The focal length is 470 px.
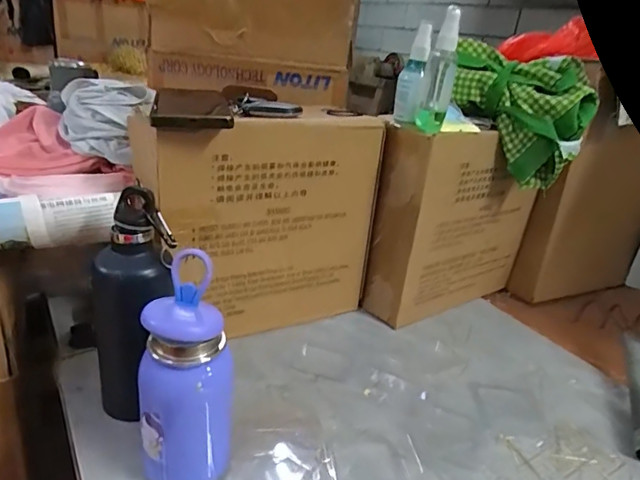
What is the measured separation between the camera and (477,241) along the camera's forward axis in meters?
0.708

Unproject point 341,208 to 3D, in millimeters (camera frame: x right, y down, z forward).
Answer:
(27, -40, 615)

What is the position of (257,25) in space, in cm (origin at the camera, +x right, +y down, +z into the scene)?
(-9.7, -33.2, 73.1)

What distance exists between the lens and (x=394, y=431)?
0.489 m

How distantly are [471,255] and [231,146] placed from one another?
0.400m

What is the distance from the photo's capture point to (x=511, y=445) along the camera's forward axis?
1.619 ft

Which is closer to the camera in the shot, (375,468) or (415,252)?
(375,468)

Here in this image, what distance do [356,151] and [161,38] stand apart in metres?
0.401

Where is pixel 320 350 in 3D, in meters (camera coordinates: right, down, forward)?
(0.000, 0.141, 0.604)

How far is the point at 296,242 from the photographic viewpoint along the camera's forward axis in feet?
1.983

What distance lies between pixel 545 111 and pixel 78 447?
0.647 m

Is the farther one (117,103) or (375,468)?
(117,103)

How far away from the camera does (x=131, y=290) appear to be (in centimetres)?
42.4

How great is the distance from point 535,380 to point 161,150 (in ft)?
1.706

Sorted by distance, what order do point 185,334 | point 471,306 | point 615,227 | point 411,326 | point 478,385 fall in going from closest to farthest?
point 185,334 < point 478,385 < point 411,326 < point 471,306 < point 615,227

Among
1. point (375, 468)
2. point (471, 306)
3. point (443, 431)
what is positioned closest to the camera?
point (375, 468)

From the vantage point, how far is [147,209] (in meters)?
0.418

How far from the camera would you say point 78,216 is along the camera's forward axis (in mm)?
460

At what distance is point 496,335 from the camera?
68.9 centimetres

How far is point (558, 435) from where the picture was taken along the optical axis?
51.3 cm

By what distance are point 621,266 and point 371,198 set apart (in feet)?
1.954

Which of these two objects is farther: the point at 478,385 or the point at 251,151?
the point at 478,385

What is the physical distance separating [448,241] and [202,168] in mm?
354
